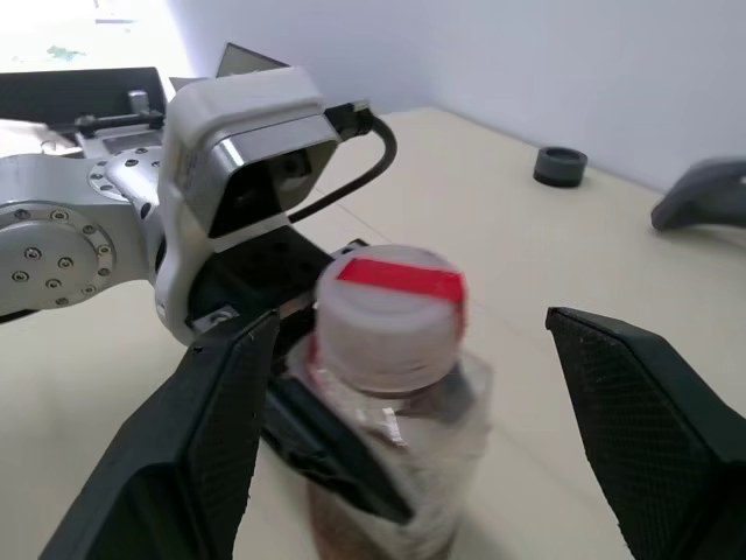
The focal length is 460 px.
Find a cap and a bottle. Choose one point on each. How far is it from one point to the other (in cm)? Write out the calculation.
Cap: pixel (389, 314), depth ~ 10.9 cm
Bottle: pixel (385, 361), depth ~ 11.0 cm
Difference in the image plane ~ 1.1 cm
Depth difference = 11.0 - 10.9 = 0.1 cm
Total distance = sqrt(difference in the image plane**2 + depth difference**2) = sqrt(1.1**2 + 0.1**2) = 1.1 cm
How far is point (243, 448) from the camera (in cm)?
7.8
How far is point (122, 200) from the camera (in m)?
0.206
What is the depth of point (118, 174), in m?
0.213
